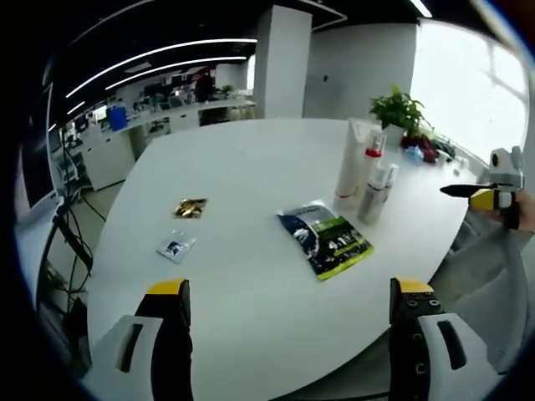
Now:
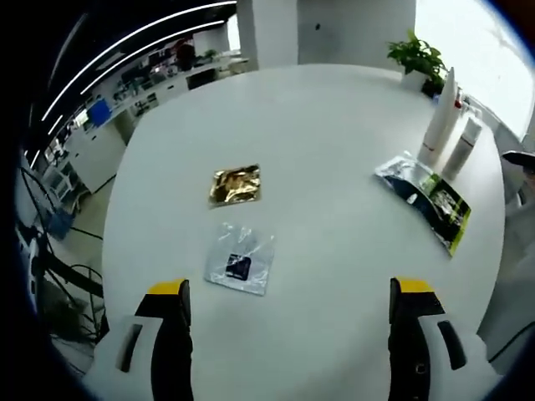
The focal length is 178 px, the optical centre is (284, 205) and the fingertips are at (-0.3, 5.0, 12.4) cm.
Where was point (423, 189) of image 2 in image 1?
[315, 226]
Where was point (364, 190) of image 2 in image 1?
[263, 223]
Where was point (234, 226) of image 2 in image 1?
[178, 230]
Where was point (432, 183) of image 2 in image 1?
[331, 223]
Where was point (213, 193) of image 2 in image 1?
[176, 210]
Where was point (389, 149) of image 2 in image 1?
[310, 196]
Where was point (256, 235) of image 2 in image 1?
[188, 236]
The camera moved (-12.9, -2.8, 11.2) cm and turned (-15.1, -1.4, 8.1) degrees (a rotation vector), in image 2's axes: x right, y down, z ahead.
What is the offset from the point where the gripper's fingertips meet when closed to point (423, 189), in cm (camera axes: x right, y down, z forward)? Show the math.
Match in image 1: (315, 226)
Lens distortion: too large to triangulate
Depth ≈ 19.1 cm
Right of the camera ≈ 19.4 cm
Down from the camera ≈ -2.3 cm
From the fingertips = (right, down, depth) - fingertips = (19.4, -2.3, 19.1) - (-0.3, 5.0, 12.4) = (19.7, -7.3, 6.7) cm
Between the fingers? no
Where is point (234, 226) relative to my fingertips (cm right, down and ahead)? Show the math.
Match in image 1: (178, 230)
Lens distortion: too large to triangulate
Depth ≈ 18.1 cm
Right of the camera ≈ -5.3 cm
Down from the camera ≈ 2.2 cm
From the fingertips = (right, down, depth) - fingertips = (-5.3, 2.2, 18.1) - (-0.3, 5.0, 12.4) = (-5.0, -2.8, 5.7) cm
Between the fingers? no
